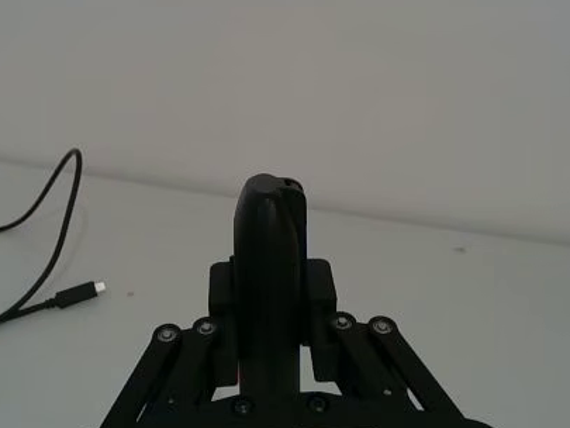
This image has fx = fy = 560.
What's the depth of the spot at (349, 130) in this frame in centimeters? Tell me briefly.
The depth of the spot at (349, 130) is 51.1cm.
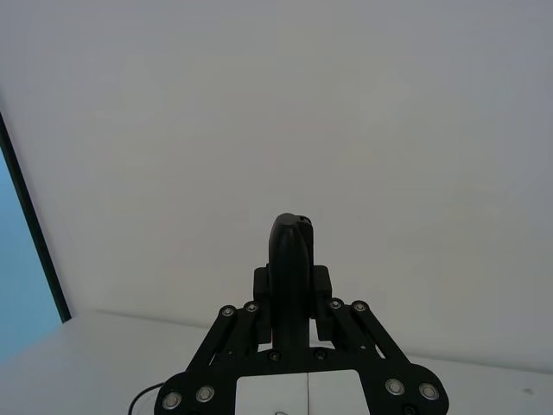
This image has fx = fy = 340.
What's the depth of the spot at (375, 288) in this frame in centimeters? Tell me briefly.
The depth of the spot at (375, 288) is 47.9cm.
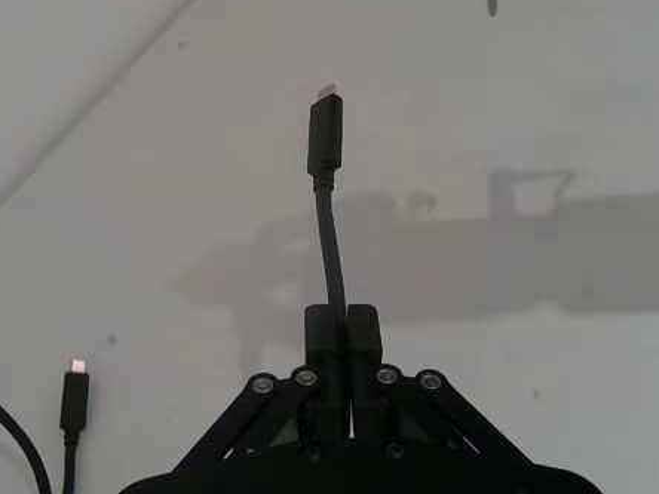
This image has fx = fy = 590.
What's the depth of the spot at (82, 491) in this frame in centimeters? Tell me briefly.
The depth of the spot at (82, 491) is 26.9cm.
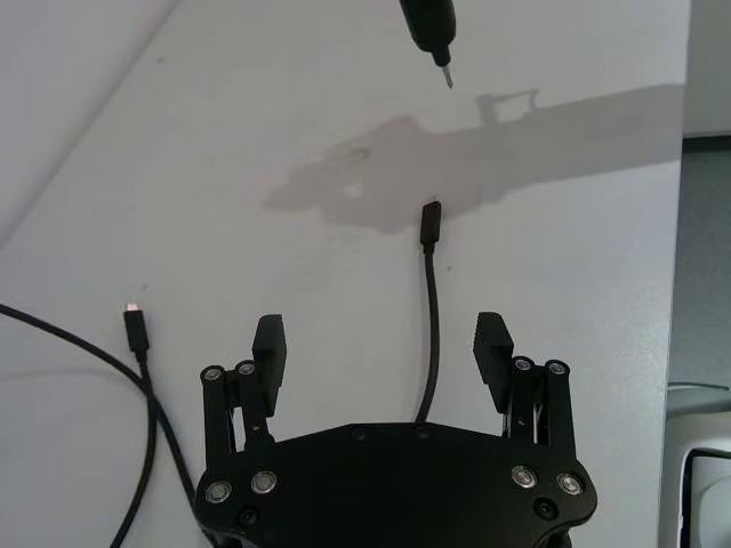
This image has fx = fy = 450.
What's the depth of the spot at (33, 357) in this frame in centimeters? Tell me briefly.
The depth of the spot at (33, 357) is 32.5cm.
